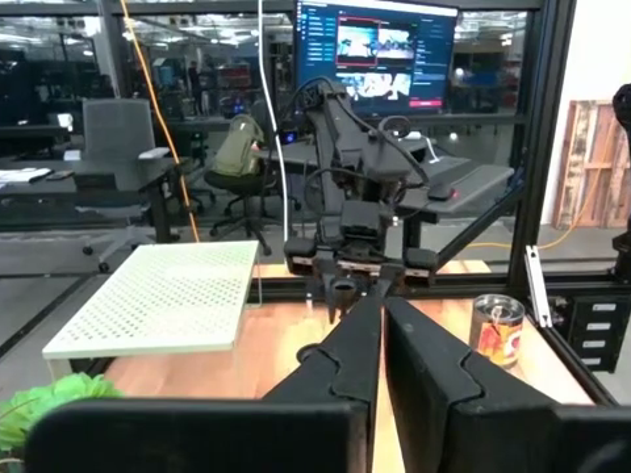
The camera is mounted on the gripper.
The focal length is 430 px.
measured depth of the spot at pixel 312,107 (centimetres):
73.6
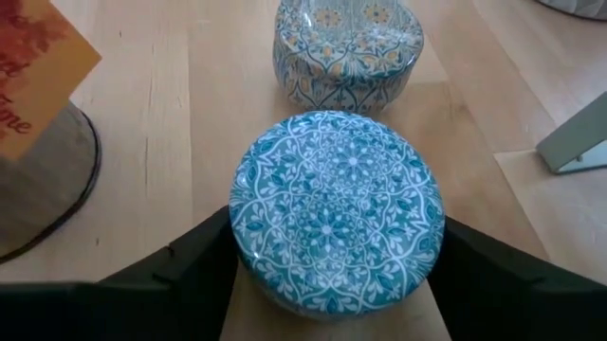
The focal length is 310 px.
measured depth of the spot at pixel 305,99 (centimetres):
13.4
